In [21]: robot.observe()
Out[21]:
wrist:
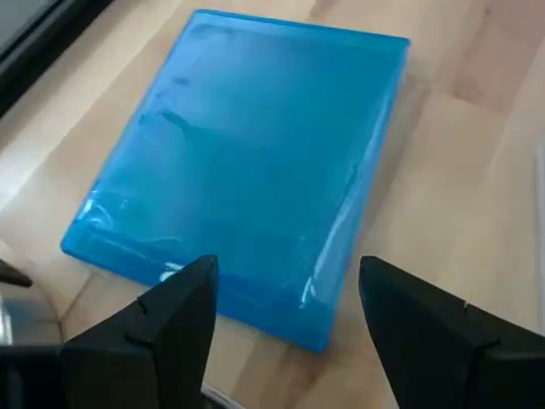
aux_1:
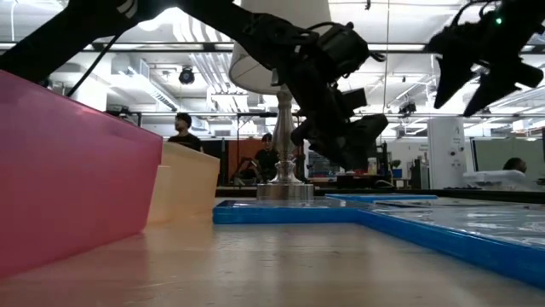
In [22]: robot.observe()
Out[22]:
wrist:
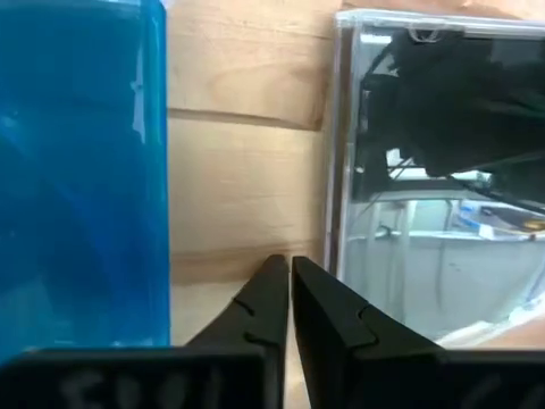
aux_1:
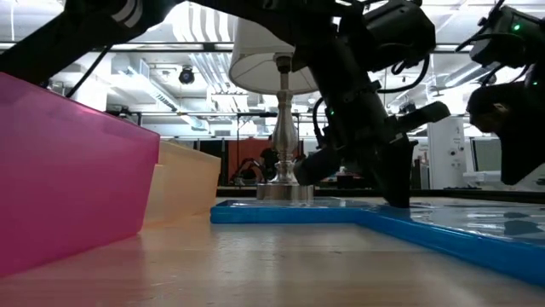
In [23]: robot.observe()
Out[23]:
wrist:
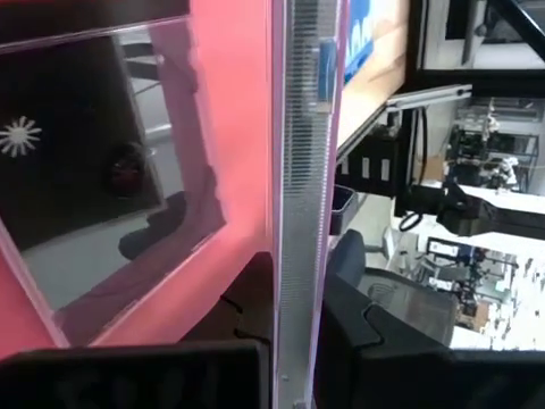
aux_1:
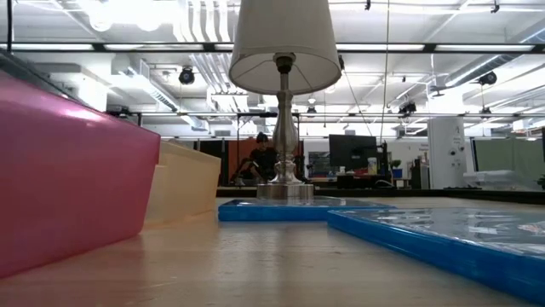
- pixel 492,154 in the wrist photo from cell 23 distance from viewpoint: 495 cm
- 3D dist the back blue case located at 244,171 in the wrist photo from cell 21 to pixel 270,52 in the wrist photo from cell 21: 8 cm
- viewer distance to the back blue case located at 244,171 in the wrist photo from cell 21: 18 cm
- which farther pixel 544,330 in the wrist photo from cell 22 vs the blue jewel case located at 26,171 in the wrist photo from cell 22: pixel 544,330 in the wrist photo from cell 22
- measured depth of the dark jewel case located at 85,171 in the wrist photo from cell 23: 16 cm
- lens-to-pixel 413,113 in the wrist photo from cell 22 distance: 12 cm
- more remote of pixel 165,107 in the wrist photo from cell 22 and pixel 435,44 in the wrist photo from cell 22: pixel 435,44 in the wrist photo from cell 22
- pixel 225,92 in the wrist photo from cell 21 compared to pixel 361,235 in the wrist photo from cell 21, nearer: pixel 361,235 in the wrist photo from cell 21
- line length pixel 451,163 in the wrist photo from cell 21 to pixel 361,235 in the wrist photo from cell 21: 6 cm
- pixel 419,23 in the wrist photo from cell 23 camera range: 61 cm
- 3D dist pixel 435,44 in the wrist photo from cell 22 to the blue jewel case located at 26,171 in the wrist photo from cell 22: 11 cm
